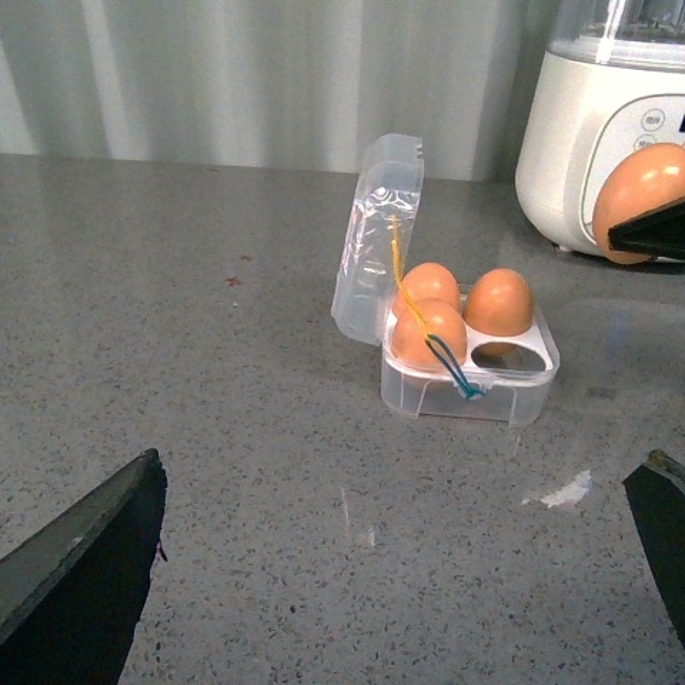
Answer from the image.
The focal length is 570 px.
Q1. How far must I push the gripper forward so the fingertips line up with the egg @ <655, 174>, in inches? Roughly is fine. Leave out the unit.
A1. 6

Q2. Along the approach direction, how far must the gripper still advance to reach the box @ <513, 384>, in inches? Roughly is fine. Leave out the unit.
A2. 7

Q3. Where is the egg @ <655, 174> left-right relative to the gripper fingers, and how far, in inches? Roughly is fine. Leave out the unit. Count right as positive.
A3. 5

Q4. how much left or right till im lined up with the box
Answer in inches. Roughly is fine. Leave out the unit. Use signs: + is right.
A4. 3

